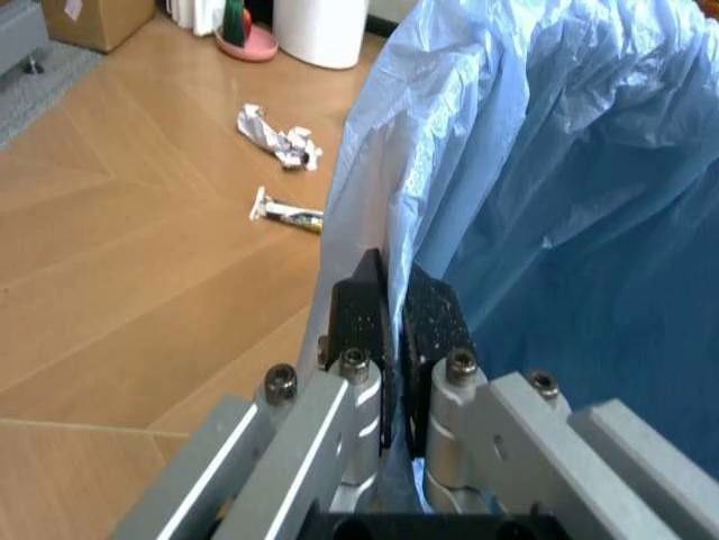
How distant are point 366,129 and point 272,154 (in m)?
0.793

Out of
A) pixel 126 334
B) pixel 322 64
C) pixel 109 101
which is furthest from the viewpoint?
pixel 322 64

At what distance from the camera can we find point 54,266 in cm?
55.9

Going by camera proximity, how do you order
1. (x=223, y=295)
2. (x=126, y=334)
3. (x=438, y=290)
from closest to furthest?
(x=438, y=290) < (x=126, y=334) < (x=223, y=295)

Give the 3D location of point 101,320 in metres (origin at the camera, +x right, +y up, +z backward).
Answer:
(-0.373, -0.052, -0.526)

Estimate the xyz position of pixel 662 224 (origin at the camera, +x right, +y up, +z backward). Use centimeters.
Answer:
(14.9, 1.8, -17.6)

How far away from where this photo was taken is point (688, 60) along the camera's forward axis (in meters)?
0.143

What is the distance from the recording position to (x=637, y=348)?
0.197 m

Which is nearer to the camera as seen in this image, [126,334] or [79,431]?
[79,431]

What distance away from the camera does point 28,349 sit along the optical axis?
1.564 ft

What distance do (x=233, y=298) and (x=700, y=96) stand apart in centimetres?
57.9

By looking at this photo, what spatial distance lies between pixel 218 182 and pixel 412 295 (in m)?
0.747

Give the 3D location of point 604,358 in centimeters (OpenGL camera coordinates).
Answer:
(14.4, -3.7, -20.9)

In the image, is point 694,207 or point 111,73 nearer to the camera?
point 694,207

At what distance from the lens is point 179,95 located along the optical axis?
3.130ft

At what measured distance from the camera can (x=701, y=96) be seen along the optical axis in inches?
5.86

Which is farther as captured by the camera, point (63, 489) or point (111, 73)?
point (111, 73)

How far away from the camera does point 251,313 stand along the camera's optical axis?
23.48 inches

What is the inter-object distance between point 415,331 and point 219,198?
72.0cm

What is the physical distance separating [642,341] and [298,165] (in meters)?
0.774

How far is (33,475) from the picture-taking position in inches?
15.75

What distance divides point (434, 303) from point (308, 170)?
81.5 cm

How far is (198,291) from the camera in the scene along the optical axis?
595 mm
